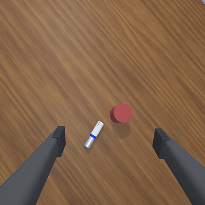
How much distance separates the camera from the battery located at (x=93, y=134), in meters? ~0.228 m.
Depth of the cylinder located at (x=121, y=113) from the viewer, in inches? ~8.8 in.
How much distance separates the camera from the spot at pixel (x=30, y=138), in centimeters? ~22.1 cm.
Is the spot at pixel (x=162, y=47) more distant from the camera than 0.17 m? Yes.
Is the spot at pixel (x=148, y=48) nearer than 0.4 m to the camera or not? Yes.
